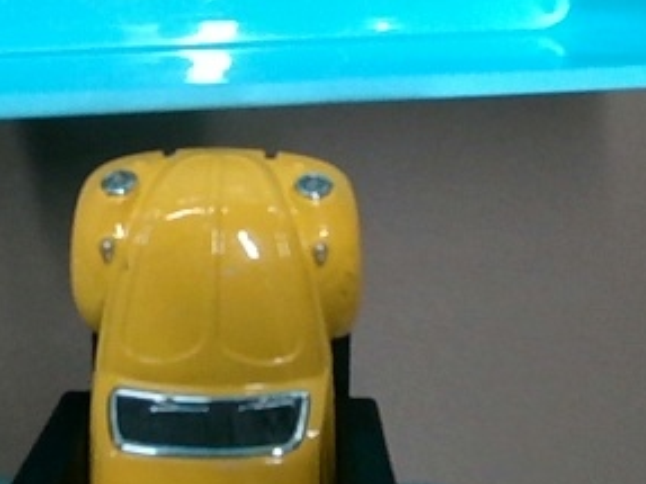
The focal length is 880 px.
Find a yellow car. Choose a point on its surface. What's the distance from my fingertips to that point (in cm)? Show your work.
Where the fingertips would meet: pixel (217, 476), depth ≈ 16.4 cm
Yellow car: pixel (212, 255), depth ≈ 13.7 cm
Ahead = object depth − fingertip depth = 13.7 − 16.4 = -2.7 cm
Right of the fingertips ≈ 0.1 cm
Down from the fingertips ≈ -4.5 cm
Total distance = √(ahead² + right² + down²) = √((-2.7)² + 0.1² + (-4.5)²) = 5.2 cm
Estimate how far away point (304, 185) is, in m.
0.147
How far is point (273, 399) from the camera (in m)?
0.134
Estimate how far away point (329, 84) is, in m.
0.158
